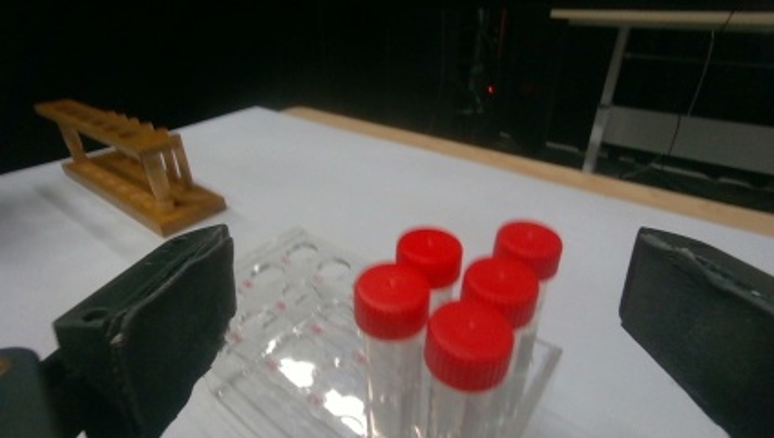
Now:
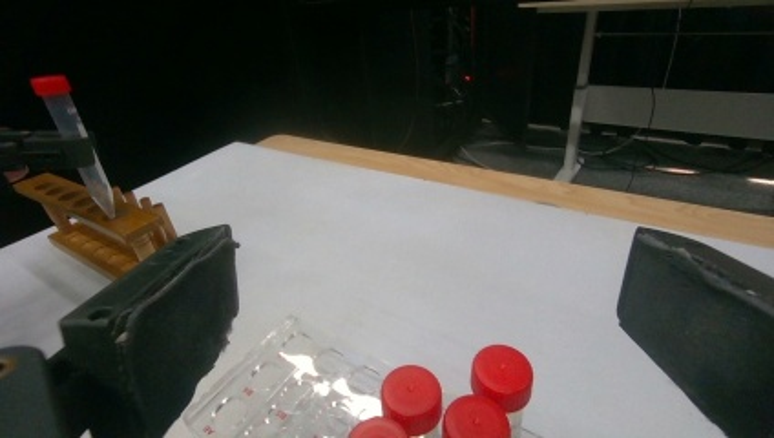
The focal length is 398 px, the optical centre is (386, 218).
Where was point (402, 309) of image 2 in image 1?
hidden
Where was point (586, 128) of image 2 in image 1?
[605, 151]
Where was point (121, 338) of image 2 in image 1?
on the gripper
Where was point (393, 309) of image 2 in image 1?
hidden
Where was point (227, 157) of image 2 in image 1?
[247, 119]
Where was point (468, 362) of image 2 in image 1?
hidden
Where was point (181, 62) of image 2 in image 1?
[211, 36]
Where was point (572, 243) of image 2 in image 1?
[590, 220]
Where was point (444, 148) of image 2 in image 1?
hidden
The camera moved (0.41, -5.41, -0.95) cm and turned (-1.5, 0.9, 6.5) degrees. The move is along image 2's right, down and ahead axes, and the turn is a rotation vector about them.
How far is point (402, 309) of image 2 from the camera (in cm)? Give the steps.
In image 1: hidden, so can't triangulate
Estimated depth ≈ 33.8 cm
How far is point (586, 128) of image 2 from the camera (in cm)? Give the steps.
In image 1: (605, 151)
Lens distortion: small
Corrected for the turn = (605, 151) rotated by (1.5, -0.9, -6.5) degrees = (589, 117)
Parallax in y = 117 - 128 = -11 px
Pixels from centre = 117 - 218 = -101 px
Depth = (focal length × move down - pixels from centre × move ahead) / parallax = (398 × (-5.41) - (-101) × (-0.95)) / (-11) = (-2153.18 - 95.95) / (-11) = -2249.13 / (-11) = 204.5 cm
